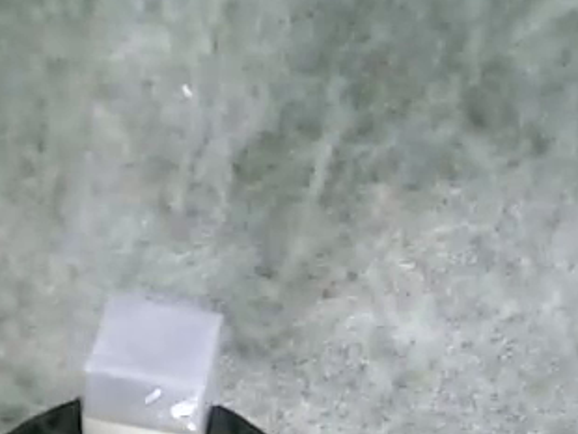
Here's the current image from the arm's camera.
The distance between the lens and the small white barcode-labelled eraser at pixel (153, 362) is 11.7 centimetres.
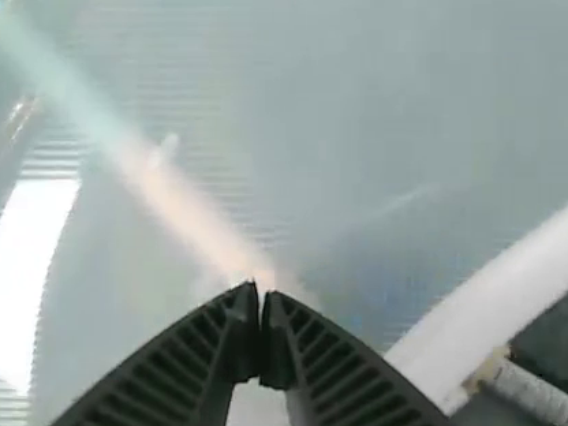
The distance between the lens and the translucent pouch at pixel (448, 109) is 14.3 centimetres.
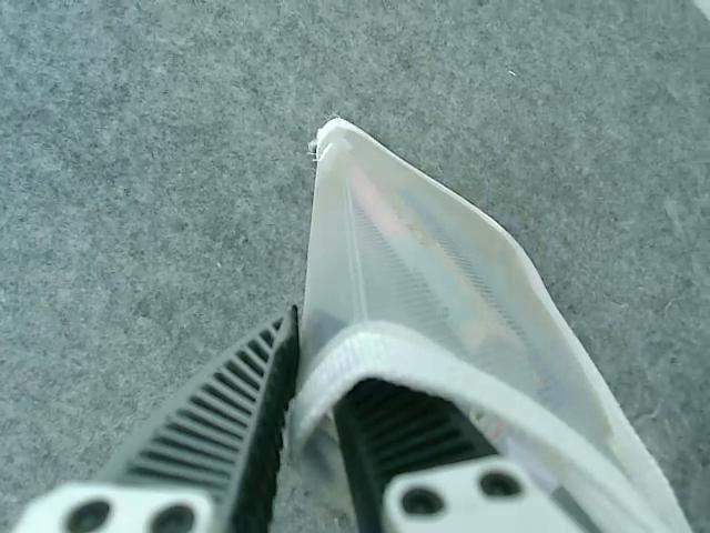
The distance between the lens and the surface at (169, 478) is 8.1 centimetres.
